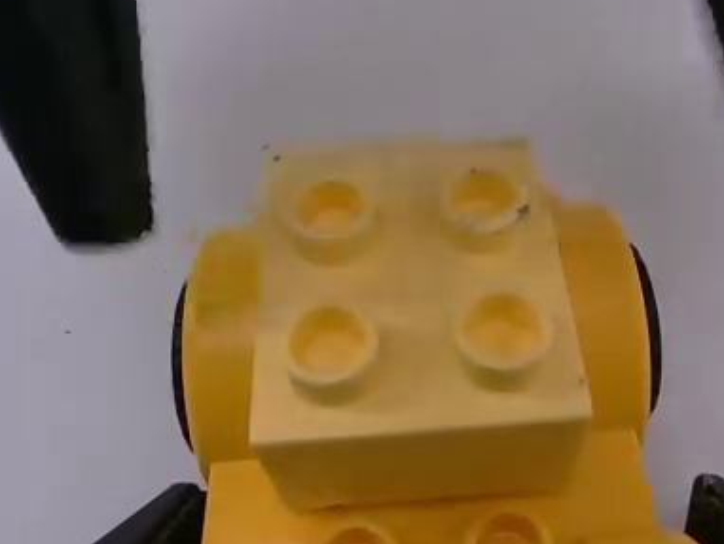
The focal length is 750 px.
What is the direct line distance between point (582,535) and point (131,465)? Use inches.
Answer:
2.7
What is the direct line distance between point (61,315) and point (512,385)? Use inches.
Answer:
3.6
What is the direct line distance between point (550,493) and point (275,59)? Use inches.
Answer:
4.9
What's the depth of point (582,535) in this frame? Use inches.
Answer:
3.2
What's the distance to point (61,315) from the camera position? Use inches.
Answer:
5.3
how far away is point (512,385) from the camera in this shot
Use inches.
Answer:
2.8
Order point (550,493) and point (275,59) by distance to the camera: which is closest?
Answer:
point (550,493)
